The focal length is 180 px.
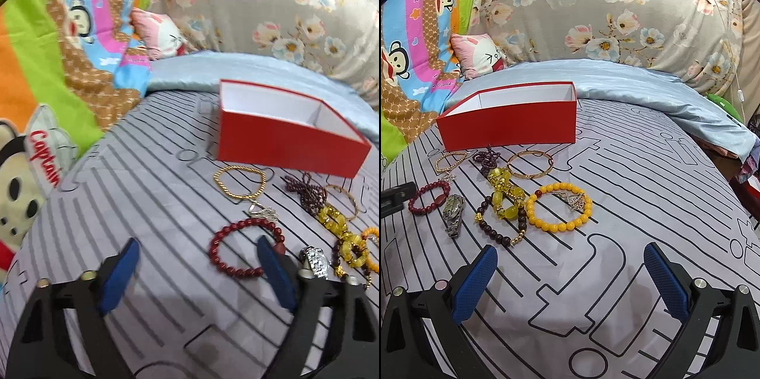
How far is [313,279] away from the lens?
0.062 metres

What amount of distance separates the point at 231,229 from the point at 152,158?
0.163 metres

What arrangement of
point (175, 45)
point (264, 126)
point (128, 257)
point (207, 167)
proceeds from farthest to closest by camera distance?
point (175, 45)
point (207, 167)
point (264, 126)
point (128, 257)

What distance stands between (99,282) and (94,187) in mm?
178

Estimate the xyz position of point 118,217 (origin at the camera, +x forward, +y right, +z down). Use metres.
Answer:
(0.182, -0.078, 0.030)

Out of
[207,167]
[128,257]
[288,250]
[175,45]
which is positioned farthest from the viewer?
[175,45]

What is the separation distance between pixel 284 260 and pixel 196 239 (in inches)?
3.66

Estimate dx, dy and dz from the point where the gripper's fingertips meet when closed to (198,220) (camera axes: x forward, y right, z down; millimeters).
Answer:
(49, 4, -4)

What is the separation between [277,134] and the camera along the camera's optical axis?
0.181 m

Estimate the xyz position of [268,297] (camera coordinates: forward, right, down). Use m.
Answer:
(0.115, 0.063, 0.088)

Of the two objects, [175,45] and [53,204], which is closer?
[53,204]

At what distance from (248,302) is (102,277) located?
0.353ft

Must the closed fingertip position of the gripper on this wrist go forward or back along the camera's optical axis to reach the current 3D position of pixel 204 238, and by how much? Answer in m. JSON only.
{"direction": "forward", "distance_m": 0.033}

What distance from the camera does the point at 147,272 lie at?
0.450ft

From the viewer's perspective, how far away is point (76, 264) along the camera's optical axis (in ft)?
0.447

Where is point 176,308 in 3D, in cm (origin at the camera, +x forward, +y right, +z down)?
(11.4, -1.0, 9.0)

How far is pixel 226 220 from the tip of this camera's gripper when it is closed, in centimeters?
5.8

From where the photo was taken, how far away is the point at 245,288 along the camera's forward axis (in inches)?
4.90

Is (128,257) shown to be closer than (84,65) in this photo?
Yes

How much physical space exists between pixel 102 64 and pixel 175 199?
1.375 feet

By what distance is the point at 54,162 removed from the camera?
19.4 centimetres

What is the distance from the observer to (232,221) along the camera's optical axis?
6.91 inches

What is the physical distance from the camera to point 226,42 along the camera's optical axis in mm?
853

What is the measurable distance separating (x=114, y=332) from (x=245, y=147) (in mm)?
232

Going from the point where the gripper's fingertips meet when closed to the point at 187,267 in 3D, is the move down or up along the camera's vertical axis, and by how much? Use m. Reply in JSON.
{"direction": "down", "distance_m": 0.032}

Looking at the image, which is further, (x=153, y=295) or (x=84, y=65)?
(x=84, y=65)

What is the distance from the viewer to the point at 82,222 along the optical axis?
17.5 cm
